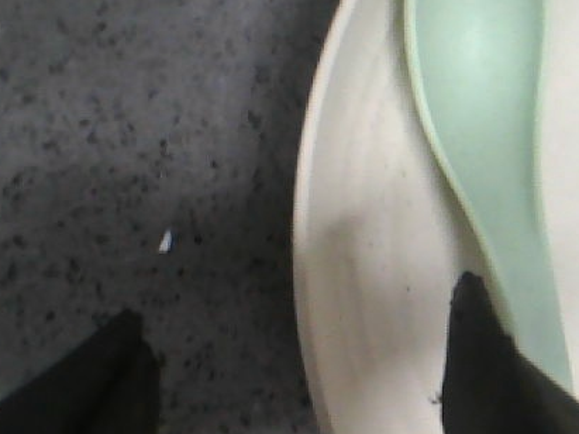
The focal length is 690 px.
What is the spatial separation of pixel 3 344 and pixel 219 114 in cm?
6.8

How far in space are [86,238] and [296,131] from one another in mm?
54

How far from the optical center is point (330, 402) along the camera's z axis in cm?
14.0

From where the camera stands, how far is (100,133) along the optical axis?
0.156m

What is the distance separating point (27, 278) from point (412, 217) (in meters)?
0.089

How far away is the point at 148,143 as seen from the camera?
0.519 ft

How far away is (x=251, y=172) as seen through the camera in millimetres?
164

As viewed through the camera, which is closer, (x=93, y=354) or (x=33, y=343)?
(x=93, y=354)

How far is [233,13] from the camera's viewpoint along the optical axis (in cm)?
16.3

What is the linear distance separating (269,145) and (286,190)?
11 millimetres

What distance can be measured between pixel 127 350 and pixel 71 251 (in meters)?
0.057

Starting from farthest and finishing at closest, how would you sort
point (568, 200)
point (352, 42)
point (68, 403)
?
point (568, 200) > point (352, 42) > point (68, 403)

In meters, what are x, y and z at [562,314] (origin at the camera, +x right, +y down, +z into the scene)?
(0.073, 0.026, 0.183)

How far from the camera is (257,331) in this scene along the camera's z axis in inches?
6.46

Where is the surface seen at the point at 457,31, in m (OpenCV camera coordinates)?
(0.037, -0.041, 0.150)

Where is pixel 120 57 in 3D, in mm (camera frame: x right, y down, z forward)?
(-38, -36, 157)

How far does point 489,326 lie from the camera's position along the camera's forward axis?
0.355 feet

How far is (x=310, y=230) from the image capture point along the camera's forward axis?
0.446 ft

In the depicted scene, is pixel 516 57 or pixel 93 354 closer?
pixel 93 354

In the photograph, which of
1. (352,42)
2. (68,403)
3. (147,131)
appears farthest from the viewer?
(147,131)

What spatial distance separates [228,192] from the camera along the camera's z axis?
6.39 inches

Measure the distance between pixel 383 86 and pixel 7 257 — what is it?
90 millimetres
